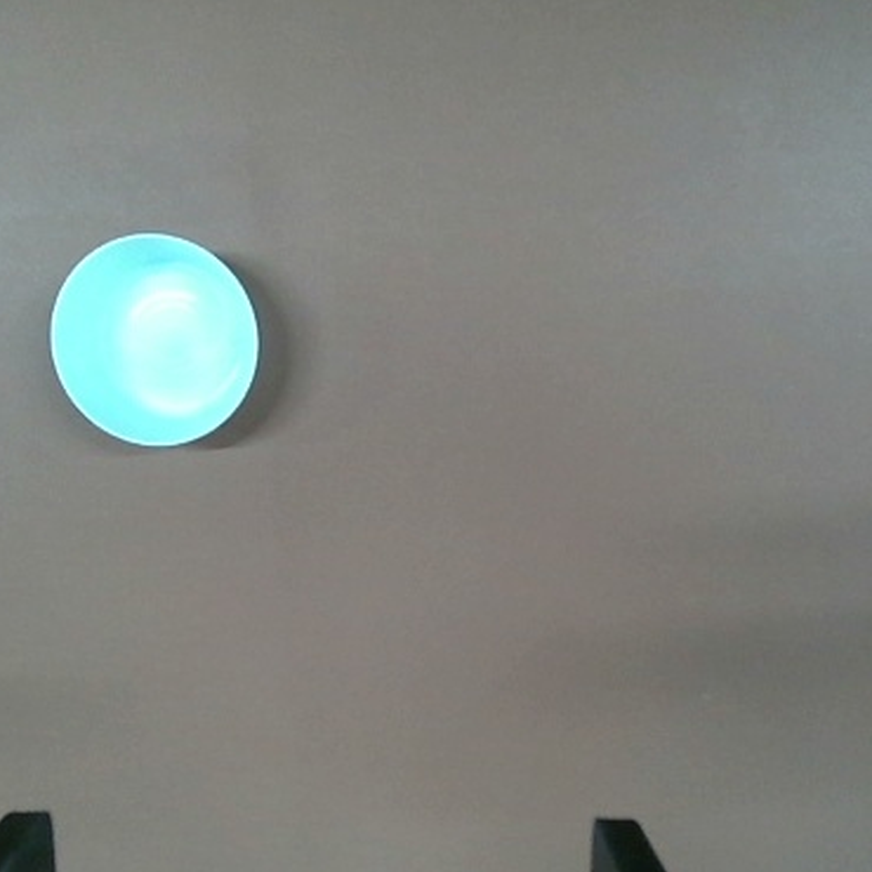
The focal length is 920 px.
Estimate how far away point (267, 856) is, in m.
0.626
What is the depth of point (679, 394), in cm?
56.0
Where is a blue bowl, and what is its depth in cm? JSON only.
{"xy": [154, 319], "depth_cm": 55.5}
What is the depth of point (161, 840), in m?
0.625
